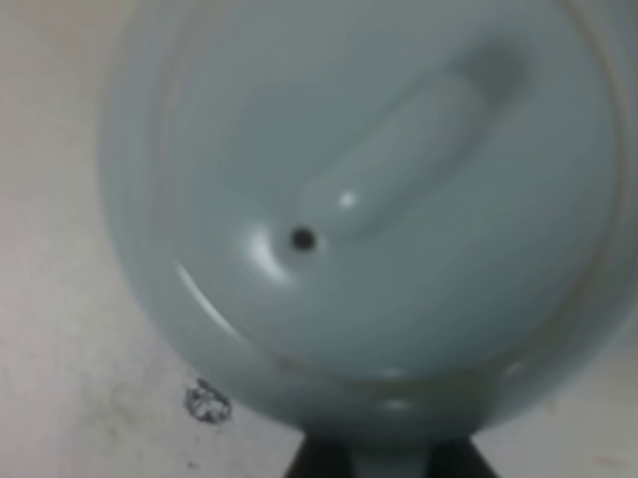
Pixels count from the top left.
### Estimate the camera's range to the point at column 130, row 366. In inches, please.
approx. 6.8 in

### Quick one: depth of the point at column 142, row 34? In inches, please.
approx. 6.0 in

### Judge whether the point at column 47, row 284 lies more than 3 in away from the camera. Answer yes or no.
yes

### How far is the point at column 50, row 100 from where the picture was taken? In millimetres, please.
approx. 161 mm

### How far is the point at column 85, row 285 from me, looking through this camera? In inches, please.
approx. 6.6 in

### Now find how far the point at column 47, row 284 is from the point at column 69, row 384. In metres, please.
approx. 0.022 m

